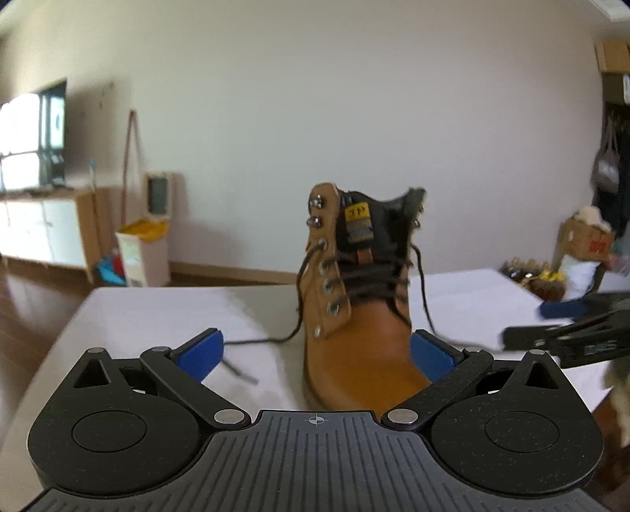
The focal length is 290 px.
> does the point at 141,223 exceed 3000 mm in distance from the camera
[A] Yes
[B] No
B
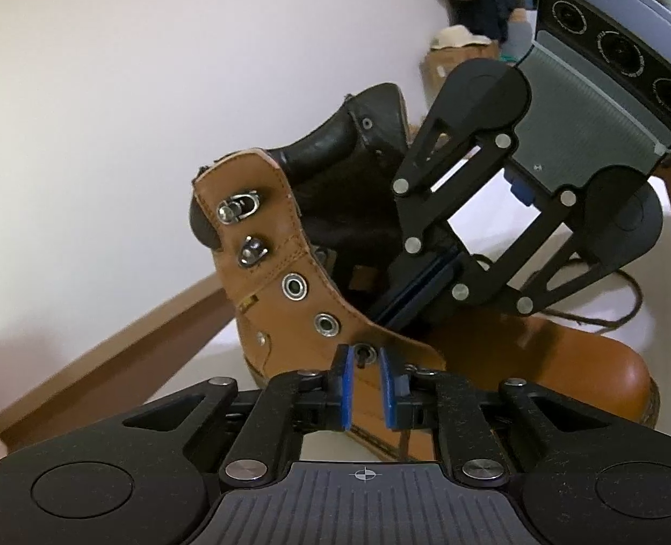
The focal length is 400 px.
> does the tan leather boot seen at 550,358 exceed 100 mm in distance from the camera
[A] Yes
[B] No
A
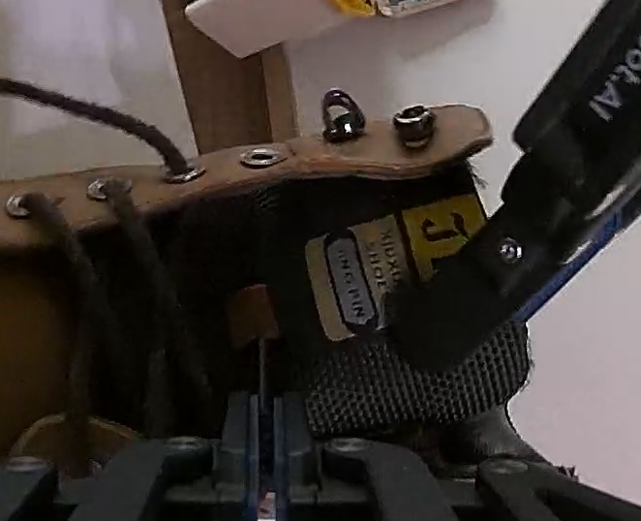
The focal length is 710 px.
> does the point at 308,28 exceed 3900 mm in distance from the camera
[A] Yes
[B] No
B
